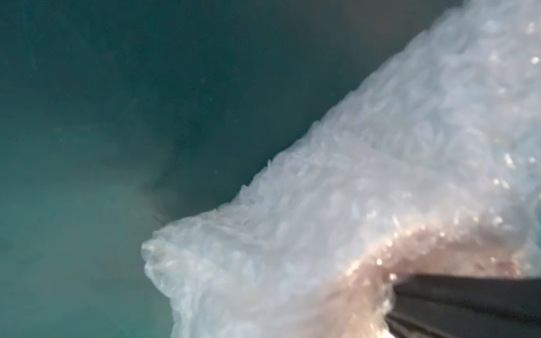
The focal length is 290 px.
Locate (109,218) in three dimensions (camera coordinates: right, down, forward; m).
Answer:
(-0.067, 0.020, 0.135)

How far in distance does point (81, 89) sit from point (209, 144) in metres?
0.047

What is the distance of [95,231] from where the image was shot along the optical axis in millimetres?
136

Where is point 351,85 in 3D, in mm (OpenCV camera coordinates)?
(38, -36, 130)

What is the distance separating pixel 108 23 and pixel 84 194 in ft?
0.206

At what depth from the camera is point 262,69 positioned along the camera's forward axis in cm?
12.3

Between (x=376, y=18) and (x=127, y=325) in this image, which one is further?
(x=127, y=325)

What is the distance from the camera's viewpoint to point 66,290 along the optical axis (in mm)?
143

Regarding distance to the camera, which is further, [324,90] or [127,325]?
[127,325]

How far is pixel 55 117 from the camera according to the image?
11.9cm

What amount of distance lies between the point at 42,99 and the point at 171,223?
62 millimetres

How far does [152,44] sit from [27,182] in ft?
0.226

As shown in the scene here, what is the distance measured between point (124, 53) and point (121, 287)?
0.099 metres

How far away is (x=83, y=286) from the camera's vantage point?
14.4 centimetres

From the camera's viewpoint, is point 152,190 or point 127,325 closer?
point 152,190

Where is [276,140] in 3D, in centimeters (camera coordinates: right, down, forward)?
(0.4, -1.2, 13.3)

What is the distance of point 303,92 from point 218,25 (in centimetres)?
4.1

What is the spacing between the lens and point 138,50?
0.115 metres

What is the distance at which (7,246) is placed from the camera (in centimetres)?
13.3

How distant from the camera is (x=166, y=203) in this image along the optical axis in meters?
0.136

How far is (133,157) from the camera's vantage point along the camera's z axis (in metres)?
0.128
